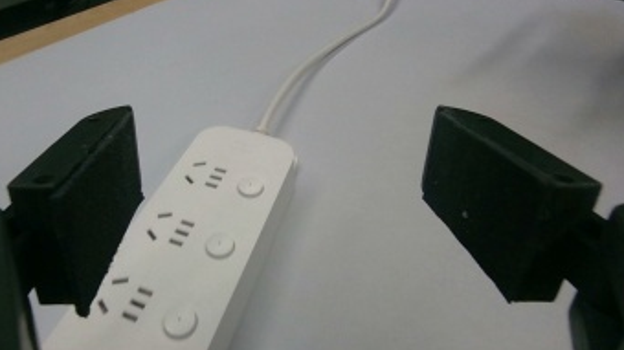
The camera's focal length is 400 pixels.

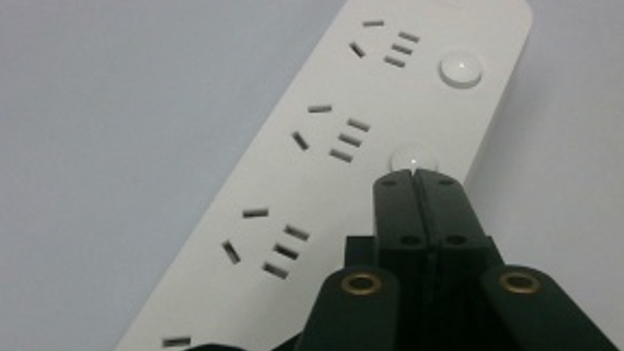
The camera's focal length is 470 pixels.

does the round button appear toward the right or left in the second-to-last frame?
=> Left.
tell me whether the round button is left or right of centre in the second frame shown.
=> Right.
